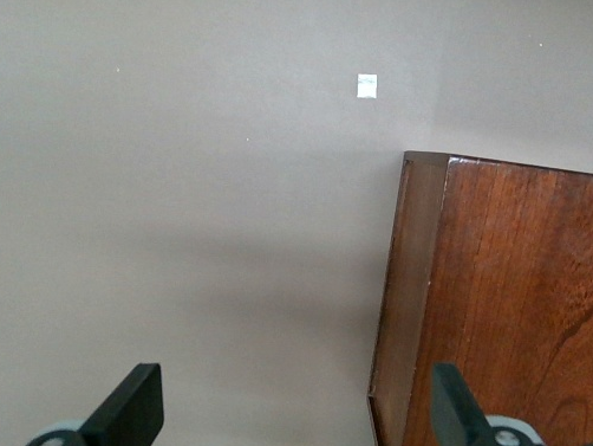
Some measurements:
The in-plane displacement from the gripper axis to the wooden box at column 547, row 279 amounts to 205 mm to the right and 27 mm down.
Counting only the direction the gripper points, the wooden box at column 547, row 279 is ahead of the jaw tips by 235 mm.
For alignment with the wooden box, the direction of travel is right.
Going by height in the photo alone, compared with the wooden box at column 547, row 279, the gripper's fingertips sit lower.
